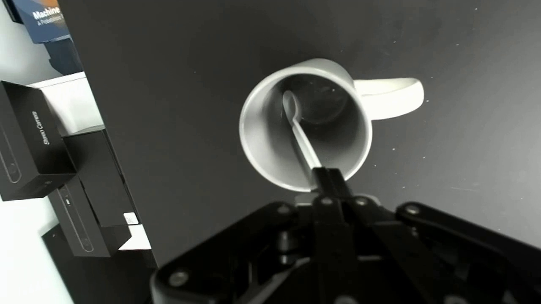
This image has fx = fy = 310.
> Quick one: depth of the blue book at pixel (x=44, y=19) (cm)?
60.7 centimeters from the camera.
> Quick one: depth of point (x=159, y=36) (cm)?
32.7 centimeters from the camera.
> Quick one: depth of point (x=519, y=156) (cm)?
29.5 centimeters from the camera.
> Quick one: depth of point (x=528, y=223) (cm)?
31.8 centimeters from the camera.
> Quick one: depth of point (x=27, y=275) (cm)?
67.3 centimeters from the camera.
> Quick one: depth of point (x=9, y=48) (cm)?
66.5 centimeters from the camera.
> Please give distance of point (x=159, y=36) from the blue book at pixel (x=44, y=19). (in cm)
Looks like 45.2 centimeters.
